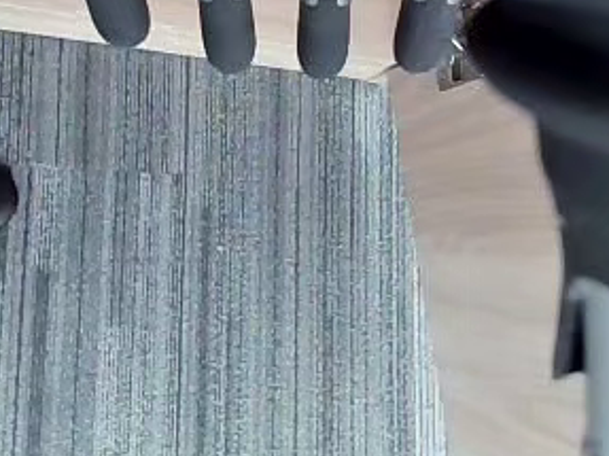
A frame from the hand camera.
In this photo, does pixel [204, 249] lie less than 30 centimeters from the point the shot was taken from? no
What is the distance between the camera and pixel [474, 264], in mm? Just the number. 577
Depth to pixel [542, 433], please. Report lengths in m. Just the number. 0.535
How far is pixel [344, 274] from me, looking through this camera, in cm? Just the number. 67.0
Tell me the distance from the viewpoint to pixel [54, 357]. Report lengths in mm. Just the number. 559
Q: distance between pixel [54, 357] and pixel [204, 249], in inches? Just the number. 6.3
